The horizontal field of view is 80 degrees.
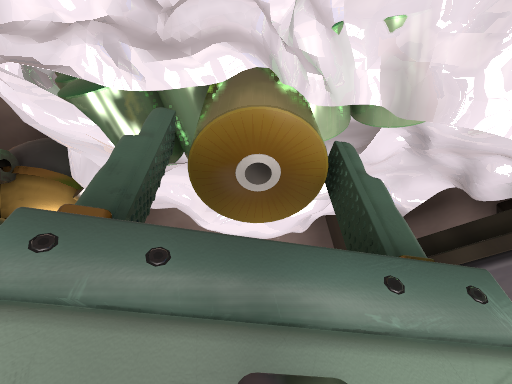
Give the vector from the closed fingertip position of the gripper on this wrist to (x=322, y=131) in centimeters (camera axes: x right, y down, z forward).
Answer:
(4.2, -1.3, 3.7)

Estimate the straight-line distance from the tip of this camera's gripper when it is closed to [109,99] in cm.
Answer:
9.1

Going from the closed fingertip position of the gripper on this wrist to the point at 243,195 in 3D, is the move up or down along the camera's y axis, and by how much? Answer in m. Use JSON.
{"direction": "down", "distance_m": 0.026}

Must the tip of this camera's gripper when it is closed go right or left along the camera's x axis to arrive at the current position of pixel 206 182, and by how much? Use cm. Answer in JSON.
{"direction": "left", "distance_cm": 2.1}

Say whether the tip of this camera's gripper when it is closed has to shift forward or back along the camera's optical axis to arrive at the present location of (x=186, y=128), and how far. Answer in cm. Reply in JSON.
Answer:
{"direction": "forward", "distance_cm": 3.8}

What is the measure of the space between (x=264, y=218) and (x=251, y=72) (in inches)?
2.71

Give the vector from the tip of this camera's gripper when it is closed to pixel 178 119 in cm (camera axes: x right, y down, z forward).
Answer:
(-4.7, -2.1, 3.6)

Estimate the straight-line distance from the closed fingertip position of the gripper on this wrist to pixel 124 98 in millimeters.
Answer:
87

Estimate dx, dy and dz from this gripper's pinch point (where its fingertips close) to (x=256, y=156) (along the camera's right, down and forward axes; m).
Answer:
(0.001, 0.010, -0.027)

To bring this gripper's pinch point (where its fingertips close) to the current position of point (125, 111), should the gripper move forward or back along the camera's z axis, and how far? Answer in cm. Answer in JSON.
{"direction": "forward", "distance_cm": 3.0}

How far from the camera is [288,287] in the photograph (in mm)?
60

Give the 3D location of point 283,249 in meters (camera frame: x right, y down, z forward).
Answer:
(0.006, 0.013, 0.067)

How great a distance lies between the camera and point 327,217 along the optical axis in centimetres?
36.3

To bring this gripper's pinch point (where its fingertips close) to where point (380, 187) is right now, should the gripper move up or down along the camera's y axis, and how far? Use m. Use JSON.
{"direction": "down", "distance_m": 0.022}

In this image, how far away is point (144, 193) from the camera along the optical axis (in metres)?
0.100

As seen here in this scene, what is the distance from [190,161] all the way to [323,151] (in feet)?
0.179

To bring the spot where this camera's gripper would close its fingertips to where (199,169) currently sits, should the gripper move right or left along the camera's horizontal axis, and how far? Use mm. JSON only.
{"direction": "left", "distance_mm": 23}

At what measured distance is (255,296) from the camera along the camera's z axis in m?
0.057

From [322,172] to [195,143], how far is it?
0.054 m

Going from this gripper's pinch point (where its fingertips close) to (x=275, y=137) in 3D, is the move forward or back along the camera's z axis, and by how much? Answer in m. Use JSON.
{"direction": "back", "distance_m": 0.032}
